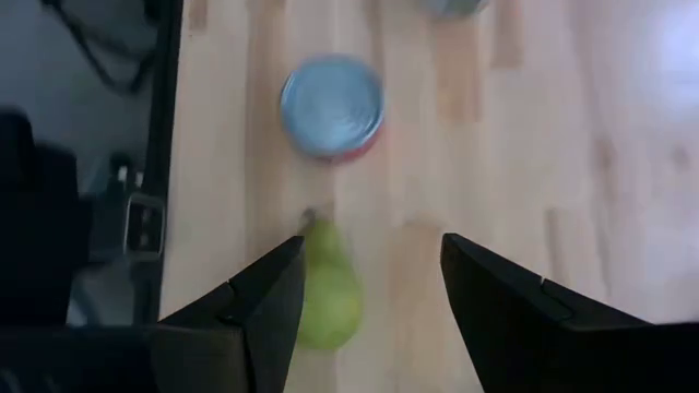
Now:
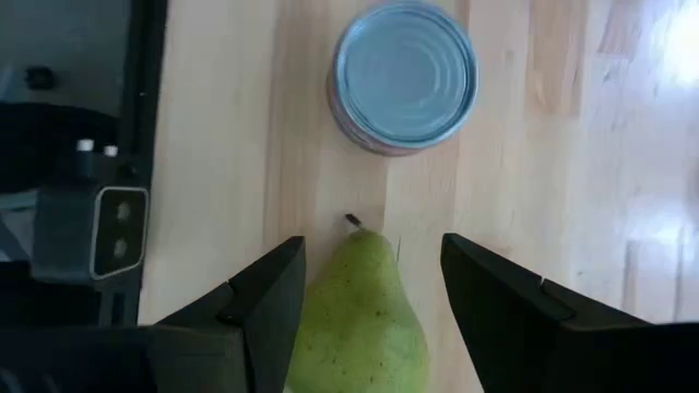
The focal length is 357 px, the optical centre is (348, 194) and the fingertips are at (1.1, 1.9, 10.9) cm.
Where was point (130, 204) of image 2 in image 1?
[151, 209]
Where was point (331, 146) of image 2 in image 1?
[290, 163]
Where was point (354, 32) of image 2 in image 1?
[290, 82]
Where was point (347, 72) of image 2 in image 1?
[290, 109]
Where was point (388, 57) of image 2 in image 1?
[317, 95]
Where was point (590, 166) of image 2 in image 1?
[498, 153]
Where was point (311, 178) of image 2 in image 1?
[278, 186]
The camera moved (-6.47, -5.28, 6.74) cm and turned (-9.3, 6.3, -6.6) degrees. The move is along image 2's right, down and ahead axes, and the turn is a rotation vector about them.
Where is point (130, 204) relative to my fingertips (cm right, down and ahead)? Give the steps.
In image 1: (151, 209)
Lens distortion: small
With the camera's turn undone = (151, 209) rotated by (9.3, -6.3, 6.6) degrees = (96, 123)
Disparity in y = 123 - 204 = -81 px
Pixels from centre = 123 - 194 = -71 px
Depth = (focal length * move down - pixels from centre * move ahead) / disparity = (357 * (-5.28) - (-71) * 6.74) / (-81) = (-1884.96 - (-478.54)) / (-81) = -1406.42 / (-81) = 17.4 cm
Right of the camera = (x - centre x) * depth / focal length = (130 - 348) * 17.4 / 357 = -10.6 cm
Down from the camera = (y - centre y) * depth / focal length = (204 - 194) * 17.4 / 357 = 0.5 cm
Offset = (right, down, depth) - fingertips = (-10.6, 0.5, 17.4) - (1.1, 1.9, 10.9) = (-11.7, -1.4, 6.5) cm
Is that point where the fingertips would close? no
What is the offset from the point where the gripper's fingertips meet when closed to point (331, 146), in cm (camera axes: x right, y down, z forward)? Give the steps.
In image 1: (290, 163)
Lens distortion: small
With the camera's turn undone = (290, 163) rotated by (9.3, -6.3, 6.6) degrees = (254, 93)
Disparity in x = 254 - 331 = -77 px
Pixels from centre = 254 - 348 = -94 px
Depth = (focal length * move right - pixels from centre * move ahead) / disparity = (357 * (-6.47) - (-94) * 6.74) / (-77) = (-2309.79 - (-633.56)) / (-77) = -1676.23 / (-77) = 21.8 cm
Right of the camera = (x - centre x) * depth / focal length = (331 - 348) * 21.8 / 357 = -1.0 cm
Down from the camera = (y - centre y) * depth / focal length = (146 - 194) * 21.8 / 357 = -2.9 cm
Offset = (right, down, depth) - fingertips = (-1.0, -2.9, 21.8) - (1.1, 1.9, 10.9) = (-2.1, -4.8, 10.9) cm
Is that point where the fingertips would close? no
